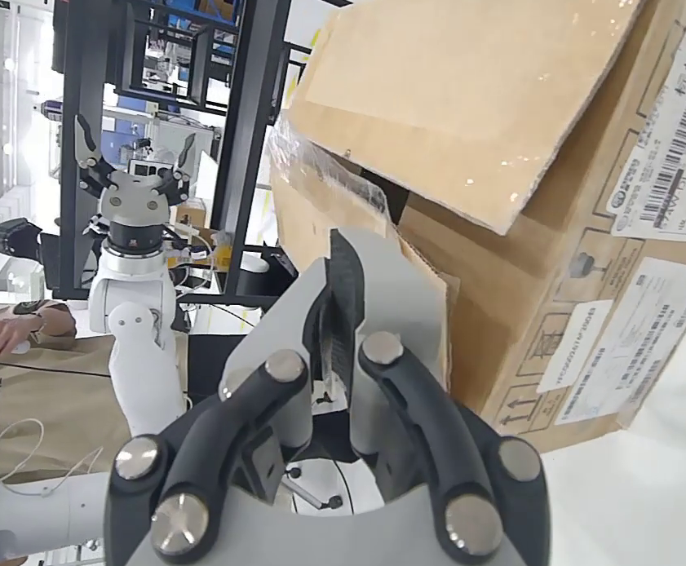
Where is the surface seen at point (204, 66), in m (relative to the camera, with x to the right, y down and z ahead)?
(-0.547, -0.829, 1.436)

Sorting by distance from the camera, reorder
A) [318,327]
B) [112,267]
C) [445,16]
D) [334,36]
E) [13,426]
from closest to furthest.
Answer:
[318,327] → [445,16] → [334,36] → [112,267] → [13,426]

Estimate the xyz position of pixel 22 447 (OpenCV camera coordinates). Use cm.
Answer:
(-60.5, 31.2, 76.6)

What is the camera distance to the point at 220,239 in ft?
2.932

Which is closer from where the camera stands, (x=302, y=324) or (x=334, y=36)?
(x=302, y=324)

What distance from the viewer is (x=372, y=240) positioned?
0.372 ft

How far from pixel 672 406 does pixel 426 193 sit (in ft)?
0.715

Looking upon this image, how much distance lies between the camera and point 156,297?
1.682 ft

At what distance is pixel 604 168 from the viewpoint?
0.138 metres

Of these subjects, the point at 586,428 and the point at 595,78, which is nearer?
the point at 595,78

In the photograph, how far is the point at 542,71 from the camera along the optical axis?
14.2cm

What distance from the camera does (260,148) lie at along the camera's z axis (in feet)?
2.678

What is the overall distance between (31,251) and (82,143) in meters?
1.389

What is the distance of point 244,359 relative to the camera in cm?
9.1

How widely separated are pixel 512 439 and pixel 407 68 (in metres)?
0.213

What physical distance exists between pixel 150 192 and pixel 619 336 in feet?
1.493

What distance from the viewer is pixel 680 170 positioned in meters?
0.157

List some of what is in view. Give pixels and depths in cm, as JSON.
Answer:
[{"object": "box", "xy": [527, 132], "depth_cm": 14.4}]
